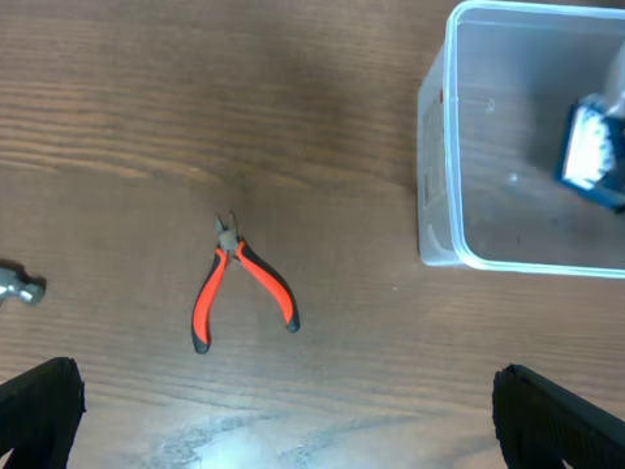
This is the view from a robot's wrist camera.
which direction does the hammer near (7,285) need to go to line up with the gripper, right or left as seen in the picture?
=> right
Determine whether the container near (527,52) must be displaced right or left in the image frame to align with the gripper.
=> left
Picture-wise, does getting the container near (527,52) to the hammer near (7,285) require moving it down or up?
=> down
